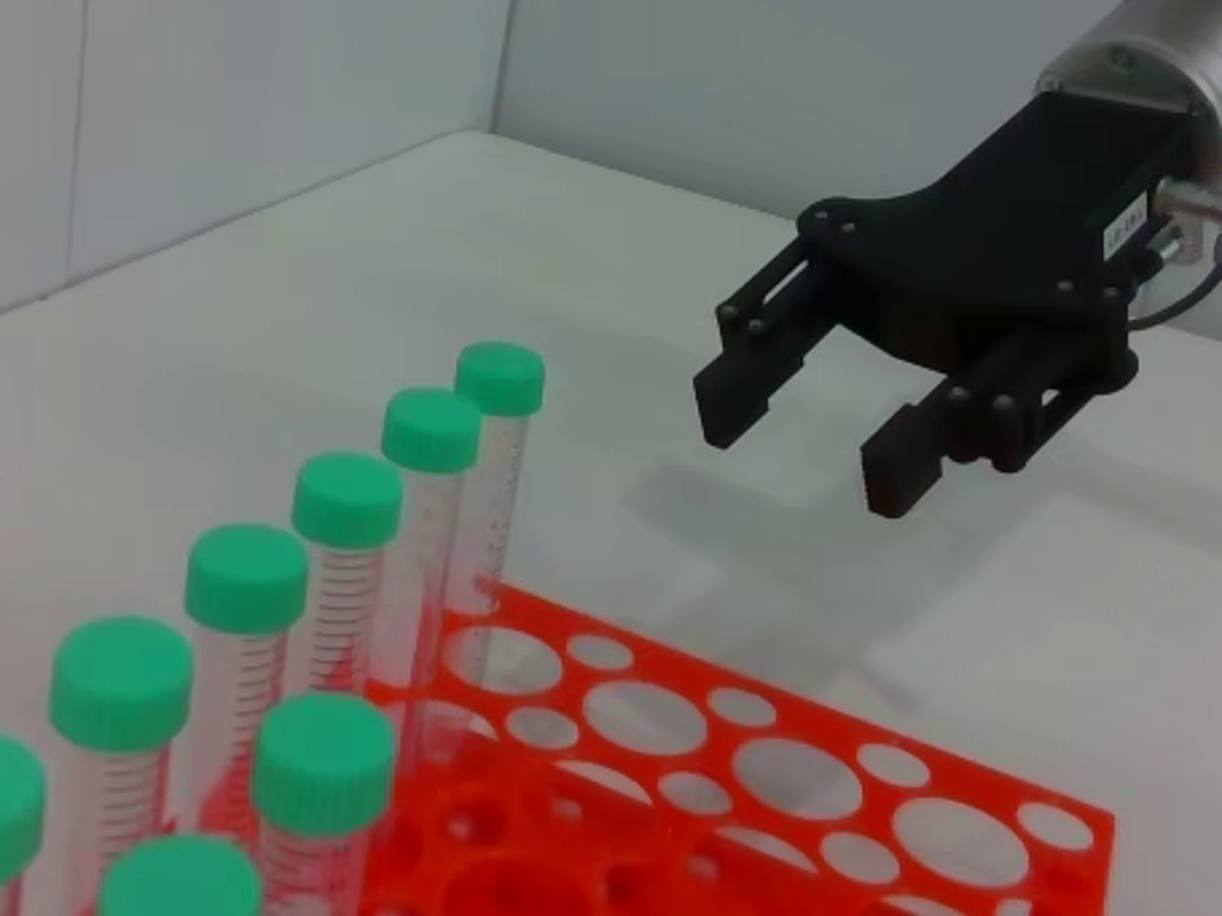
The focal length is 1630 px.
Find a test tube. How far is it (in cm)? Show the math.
Pixel: (326, 748)
Opposite edges: (261, 815), (380, 815)
Size in the image = 380 - 261 = 119 px
True size ≈ 1.7 cm
Depth = focal length × true size / size in the image = 1630 × 1.7 / 119 = 23.3 cm
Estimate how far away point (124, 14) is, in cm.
62.8
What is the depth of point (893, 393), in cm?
70.4
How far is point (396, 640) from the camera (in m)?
0.340
